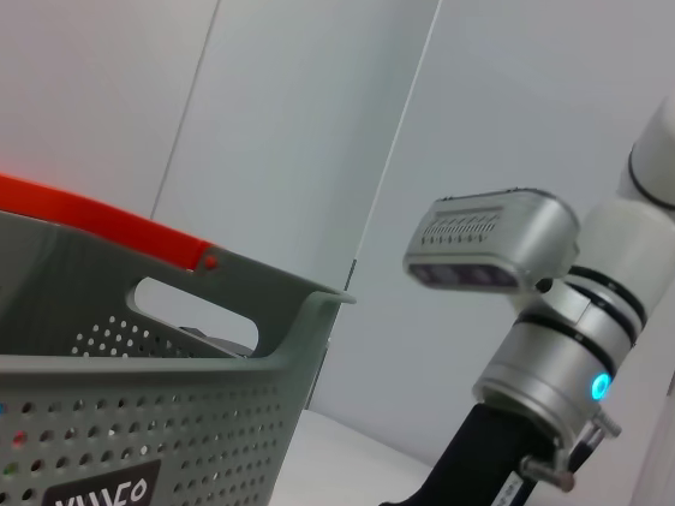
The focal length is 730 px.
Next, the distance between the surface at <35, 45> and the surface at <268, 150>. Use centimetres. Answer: 29.9
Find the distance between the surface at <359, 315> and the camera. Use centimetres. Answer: 96.6
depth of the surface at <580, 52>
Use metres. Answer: 0.892
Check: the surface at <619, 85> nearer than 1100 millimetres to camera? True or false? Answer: True.
